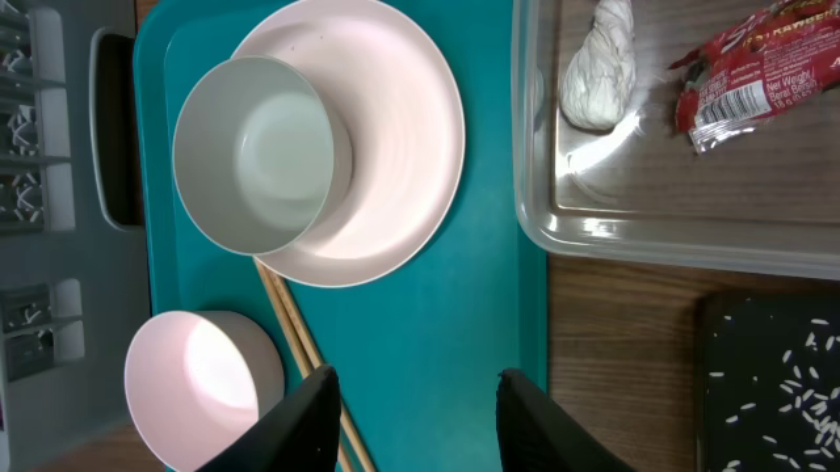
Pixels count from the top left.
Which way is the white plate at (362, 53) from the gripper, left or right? left
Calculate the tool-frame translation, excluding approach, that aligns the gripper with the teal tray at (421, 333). right by 0.3 centimeters and down by 10.9 centimeters
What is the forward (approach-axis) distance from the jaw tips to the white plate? 23.3 centimeters
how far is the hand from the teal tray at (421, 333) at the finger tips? 19.5 centimeters
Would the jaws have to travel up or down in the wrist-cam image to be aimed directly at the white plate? up
